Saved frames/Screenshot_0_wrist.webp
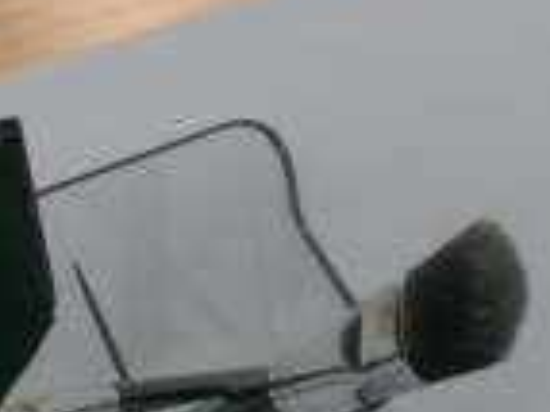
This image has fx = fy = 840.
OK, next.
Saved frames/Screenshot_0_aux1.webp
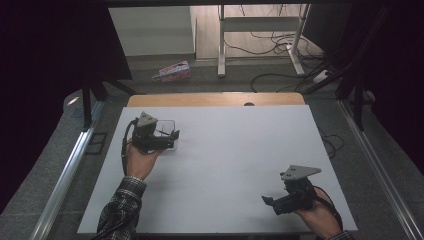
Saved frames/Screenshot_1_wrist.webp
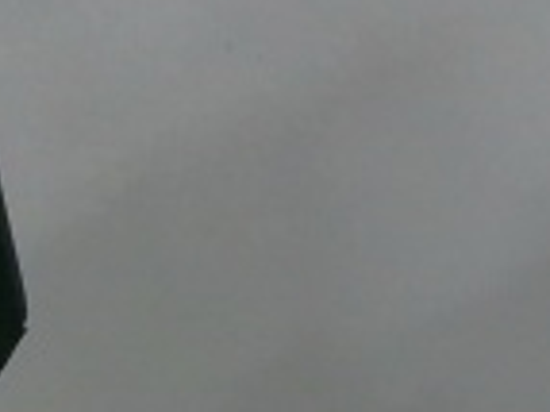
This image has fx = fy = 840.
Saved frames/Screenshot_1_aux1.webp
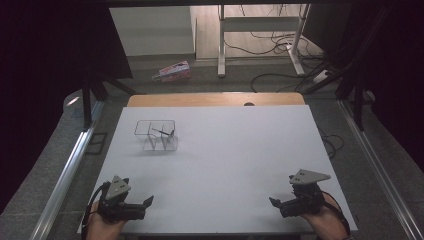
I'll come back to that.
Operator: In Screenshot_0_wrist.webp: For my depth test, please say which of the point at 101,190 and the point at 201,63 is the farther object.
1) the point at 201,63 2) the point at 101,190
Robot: 1)
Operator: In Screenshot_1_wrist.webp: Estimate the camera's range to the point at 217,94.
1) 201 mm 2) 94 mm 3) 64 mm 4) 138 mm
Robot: 1)
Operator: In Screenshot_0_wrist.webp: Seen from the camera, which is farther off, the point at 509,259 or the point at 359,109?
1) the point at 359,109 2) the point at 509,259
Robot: 1)
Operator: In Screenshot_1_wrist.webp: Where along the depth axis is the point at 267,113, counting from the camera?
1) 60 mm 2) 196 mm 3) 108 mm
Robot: 2)
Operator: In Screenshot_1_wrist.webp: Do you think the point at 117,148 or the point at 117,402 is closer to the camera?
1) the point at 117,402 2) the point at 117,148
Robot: 1)
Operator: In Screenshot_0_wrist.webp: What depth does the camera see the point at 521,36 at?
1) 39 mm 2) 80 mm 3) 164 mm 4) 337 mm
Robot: 4)
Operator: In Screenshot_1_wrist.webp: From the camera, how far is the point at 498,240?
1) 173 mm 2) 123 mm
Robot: 1)
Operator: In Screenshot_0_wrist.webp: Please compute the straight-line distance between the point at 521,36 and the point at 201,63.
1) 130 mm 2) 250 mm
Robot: 1)
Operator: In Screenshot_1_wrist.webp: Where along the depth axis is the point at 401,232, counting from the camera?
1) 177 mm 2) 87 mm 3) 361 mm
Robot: 1)
